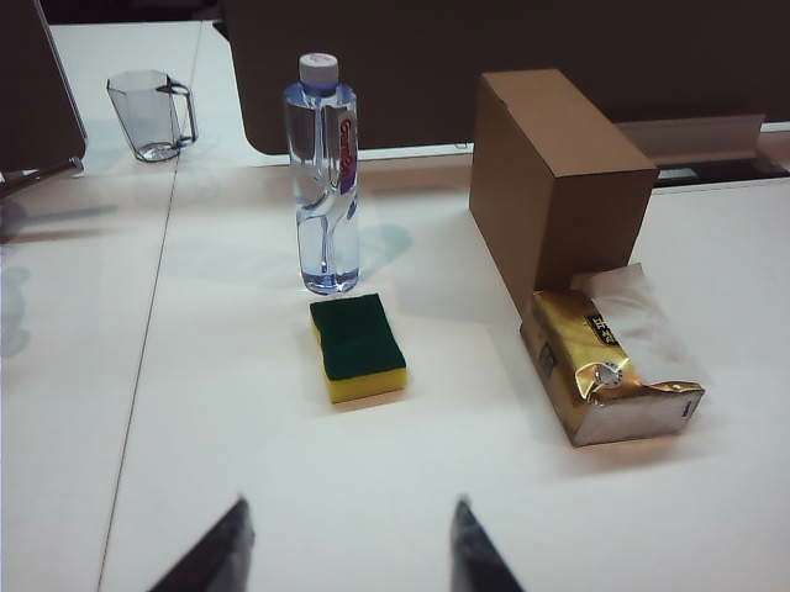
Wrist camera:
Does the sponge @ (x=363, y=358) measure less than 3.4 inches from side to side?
yes

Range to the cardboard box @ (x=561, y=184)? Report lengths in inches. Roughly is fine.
18 inches

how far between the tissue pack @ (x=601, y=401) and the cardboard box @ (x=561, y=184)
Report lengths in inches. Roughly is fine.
7 inches

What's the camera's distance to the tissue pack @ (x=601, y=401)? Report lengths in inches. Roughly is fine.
17 inches

